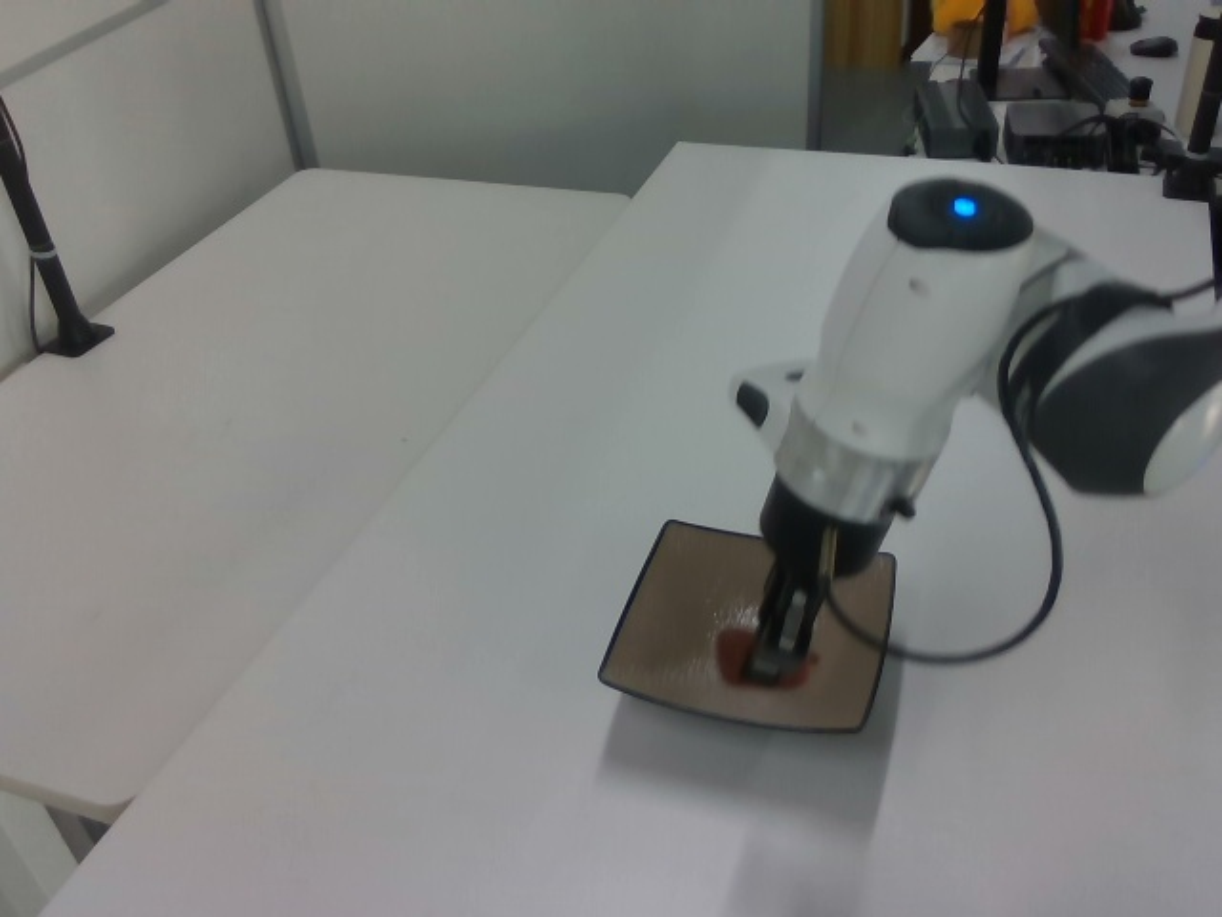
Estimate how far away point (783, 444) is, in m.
0.665
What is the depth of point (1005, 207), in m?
0.572
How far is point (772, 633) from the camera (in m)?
0.699
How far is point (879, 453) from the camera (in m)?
0.624
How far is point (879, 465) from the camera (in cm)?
62.4
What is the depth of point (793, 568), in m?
0.692
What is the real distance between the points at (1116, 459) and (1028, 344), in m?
0.074
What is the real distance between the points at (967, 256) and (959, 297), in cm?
1.9
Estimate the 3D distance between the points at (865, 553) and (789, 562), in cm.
4.5
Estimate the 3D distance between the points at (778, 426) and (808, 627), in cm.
14.7
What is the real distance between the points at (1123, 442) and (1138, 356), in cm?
4.3
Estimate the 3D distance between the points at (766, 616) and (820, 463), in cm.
14.4
